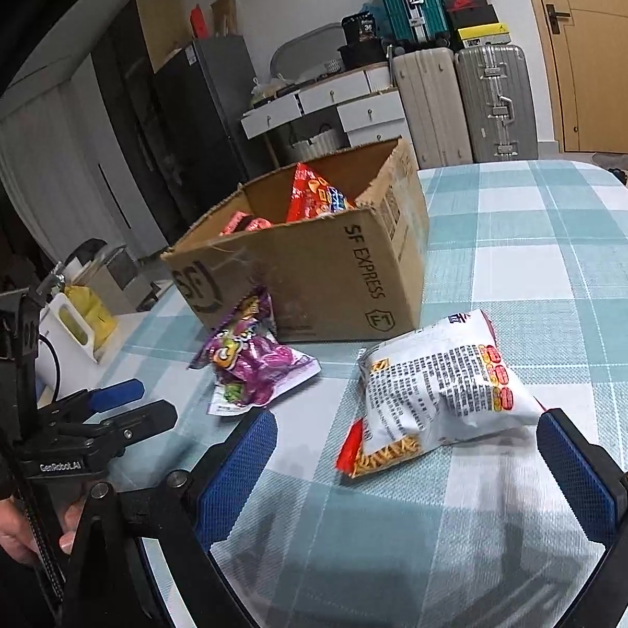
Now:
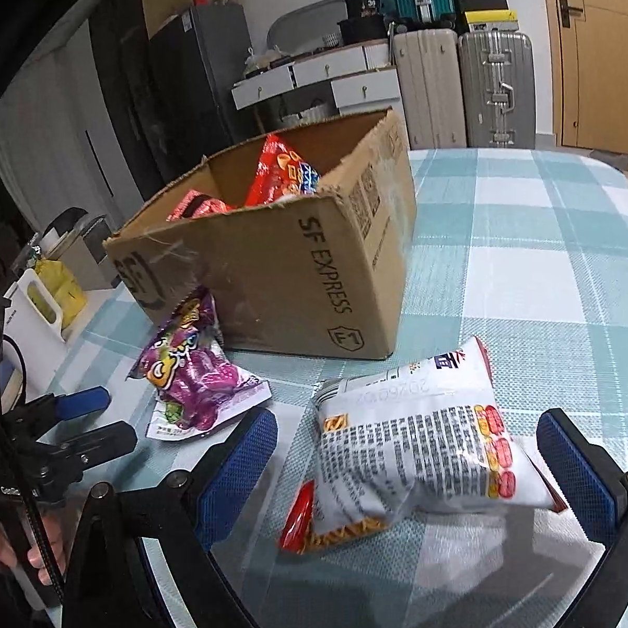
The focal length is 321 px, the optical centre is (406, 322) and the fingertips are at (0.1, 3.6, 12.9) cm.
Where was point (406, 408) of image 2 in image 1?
[430, 349]
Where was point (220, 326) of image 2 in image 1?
[275, 319]
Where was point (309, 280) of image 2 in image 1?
[351, 273]
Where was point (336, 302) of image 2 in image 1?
[372, 289]
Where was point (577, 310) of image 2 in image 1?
[566, 289]
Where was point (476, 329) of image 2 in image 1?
[483, 309]
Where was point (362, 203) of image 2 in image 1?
[388, 214]
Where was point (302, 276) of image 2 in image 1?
[345, 270]
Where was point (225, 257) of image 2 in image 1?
[280, 261]
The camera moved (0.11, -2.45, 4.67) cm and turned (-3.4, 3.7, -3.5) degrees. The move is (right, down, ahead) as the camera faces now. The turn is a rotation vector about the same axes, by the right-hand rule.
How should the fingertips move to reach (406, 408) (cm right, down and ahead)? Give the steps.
In image 1: (430, 349)
Lens distortion: small
With the camera's turn undone = (430, 349) rotated by (3.4, -3.7, 3.5) degrees = (408, 331)
Shift in y = 331 - 408 = -77 px
Pixels from centre = 331 - 322 = 9 px
Depth = (focal length * move down - pixels from centre * move ahead) / shift = (321 * (-2.45) - 9 * 4.67) / (-77) = (-786.45 - 42.03) / (-77) = -828.48 / (-77) = 10.8 cm
Right of the camera = (x - centre x) * depth / focal length = (406 - 406) * 10.8 / 321 = 0.0 cm
Down from the camera = (y - centre y) * depth / focal length = (408 - 322) * 10.8 / 321 = 2.9 cm
From the fingertips = (right, down, depth) - fingertips = (0.0, 2.9, 10.8) - (0.1, 3.6, 12.9) = (-0.1, -0.7, -2.1) cm
Would closing now pinch that exact spot? maybe
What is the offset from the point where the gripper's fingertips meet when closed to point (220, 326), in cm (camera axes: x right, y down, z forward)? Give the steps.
In image 1: (275, 319)
Lens distortion: significant, but it mostly cancels in the depth
With the camera's turn undone = (275, 319) rotated by (3.4, -3.7, 3.5) degrees = (251, 291)
Shift in y = 291 - 326 = -35 px
Pixels from centre = 291 - 322 = -31 px
Depth = (focal length * move down - pixels from centre * move ahead) / shift = (321 * (-2.45) - (-31) * 4.67) / (-35) = (-786.45 - (-144.77)) / (-35) = -641.68 / (-35) = 18.3 cm
Right of the camera ~ -12.1 cm
Down from the camera ~ 0.3 cm
From the fingertips = (right, down, depth) - fingertips = (-12.1, 0.3, 18.3) - (0.1, 3.6, 12.9) = (-12.2, -3.3, 5.4) cm
Would closing now pinch that exact spot? no
